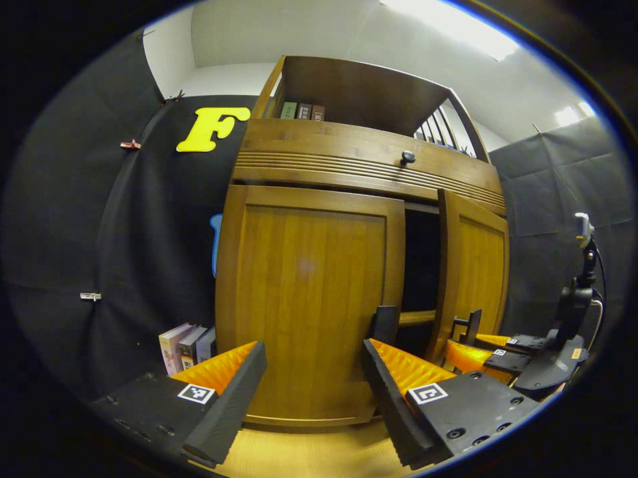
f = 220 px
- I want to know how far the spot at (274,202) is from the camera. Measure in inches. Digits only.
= 11.7
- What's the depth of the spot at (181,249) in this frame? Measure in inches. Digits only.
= 26.1
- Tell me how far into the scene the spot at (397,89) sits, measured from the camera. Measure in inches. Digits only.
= 21.3
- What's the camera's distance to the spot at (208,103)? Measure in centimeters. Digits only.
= 74.7
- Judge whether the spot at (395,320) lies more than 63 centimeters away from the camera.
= nope
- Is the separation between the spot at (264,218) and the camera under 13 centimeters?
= nope
